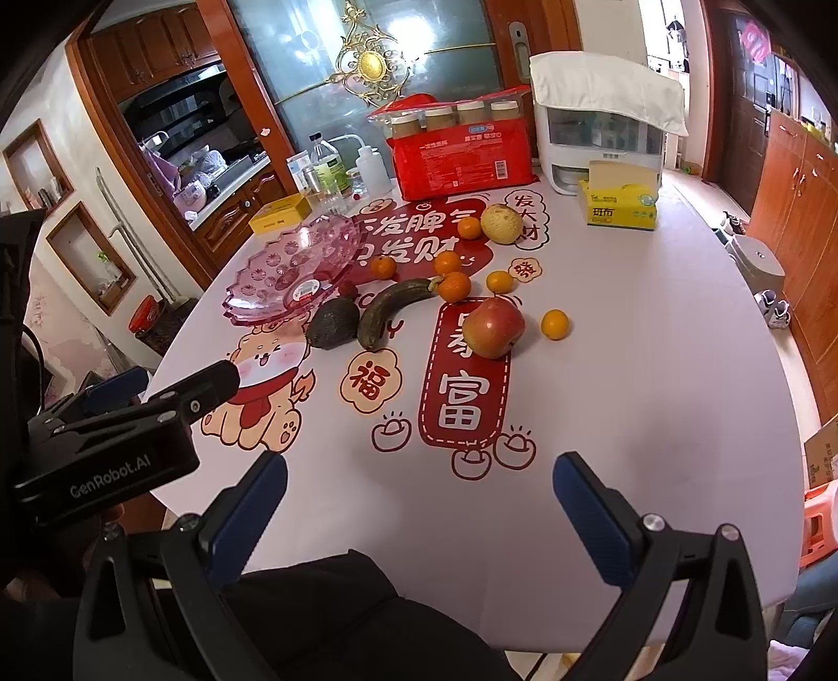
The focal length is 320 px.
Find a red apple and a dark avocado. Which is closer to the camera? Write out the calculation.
Red apple: at (494, 328), depth ≈ 32.4 cm
Dark avocado: at (333, 329), depth ≈ 40.7 cm
Depths: 32.4 < 40.7
Closer: red apple
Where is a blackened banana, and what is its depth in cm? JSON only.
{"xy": [393, 309], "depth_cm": 43.8}
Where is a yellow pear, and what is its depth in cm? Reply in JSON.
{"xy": [502, 224], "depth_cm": 44.2}
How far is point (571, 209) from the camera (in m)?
0.505
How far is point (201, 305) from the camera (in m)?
0.643
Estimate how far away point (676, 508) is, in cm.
21.1
